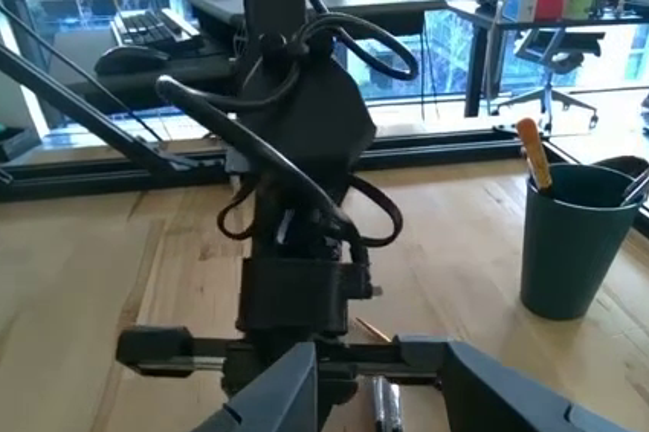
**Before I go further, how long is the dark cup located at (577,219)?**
About 12.0 cm.

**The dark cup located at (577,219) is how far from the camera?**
About 33.8 cm.

